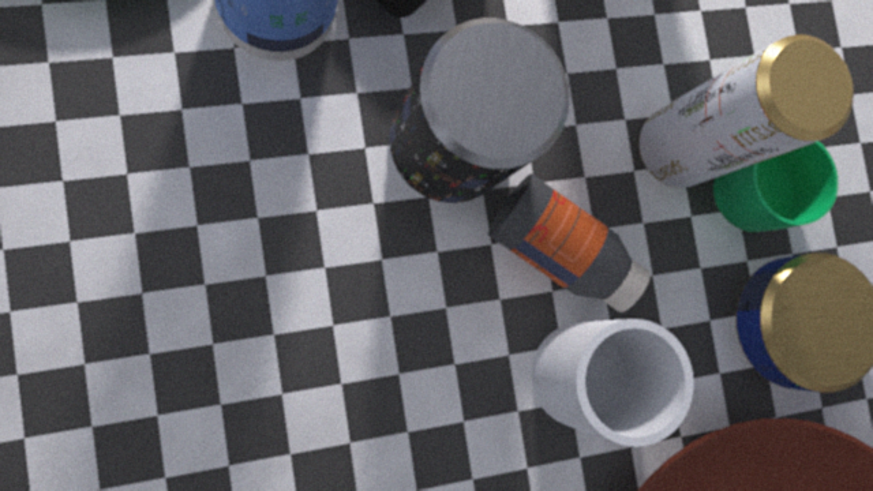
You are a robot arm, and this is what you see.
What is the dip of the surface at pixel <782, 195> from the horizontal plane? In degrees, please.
about 0°
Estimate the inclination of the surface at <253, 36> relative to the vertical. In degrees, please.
about 0°
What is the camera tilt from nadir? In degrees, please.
about 13°
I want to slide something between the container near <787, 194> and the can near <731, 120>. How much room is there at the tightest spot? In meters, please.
about 0.004 m
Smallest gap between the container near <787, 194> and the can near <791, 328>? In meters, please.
about 0.018 m
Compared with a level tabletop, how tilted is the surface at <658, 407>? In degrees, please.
about 90°
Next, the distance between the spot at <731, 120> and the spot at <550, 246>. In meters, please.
about 0.115 m
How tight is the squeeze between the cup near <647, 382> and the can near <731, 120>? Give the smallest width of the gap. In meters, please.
about 0.100 m
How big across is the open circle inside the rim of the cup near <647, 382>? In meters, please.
about 0.056 m
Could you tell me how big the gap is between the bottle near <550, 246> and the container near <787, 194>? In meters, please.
about 0.074 m
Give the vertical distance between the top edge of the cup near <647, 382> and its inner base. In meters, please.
about 0.072 m
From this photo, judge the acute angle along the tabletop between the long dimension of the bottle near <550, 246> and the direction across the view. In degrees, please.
about 33°
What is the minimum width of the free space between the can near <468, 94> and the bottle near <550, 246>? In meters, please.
about 0.011 m
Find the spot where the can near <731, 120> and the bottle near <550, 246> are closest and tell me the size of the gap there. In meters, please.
about 0.054 m
